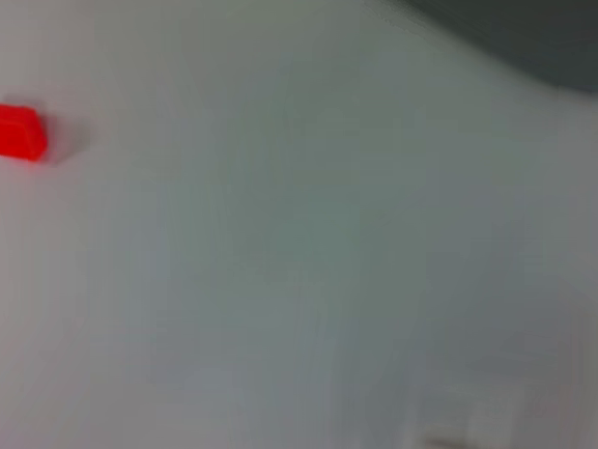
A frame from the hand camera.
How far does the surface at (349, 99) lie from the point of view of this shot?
Maybe 22.0 cm.
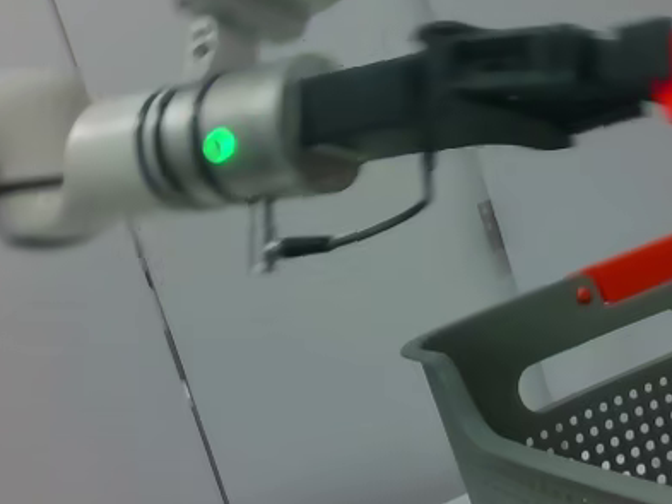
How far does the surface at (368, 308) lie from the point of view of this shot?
Maybe 90.6 cm.
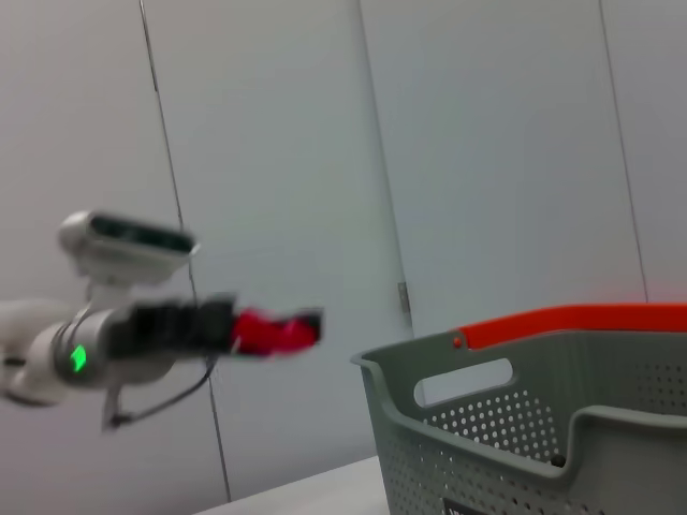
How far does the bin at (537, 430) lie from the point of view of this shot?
Maybe 63.5 cm.
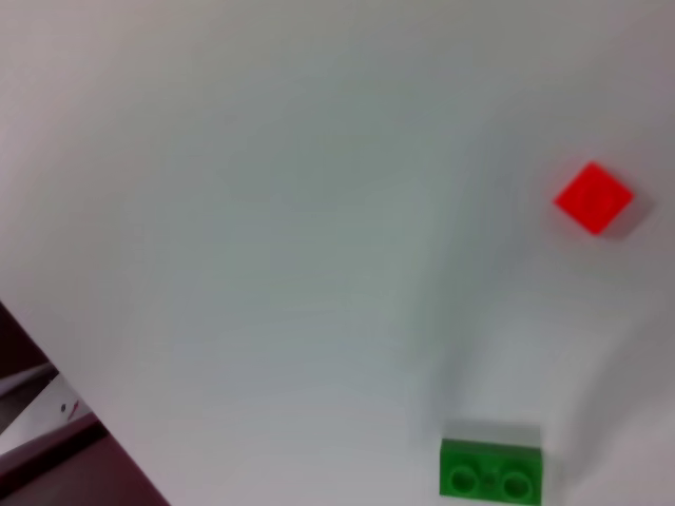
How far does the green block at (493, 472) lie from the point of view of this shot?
Maybe 20.7 cm.
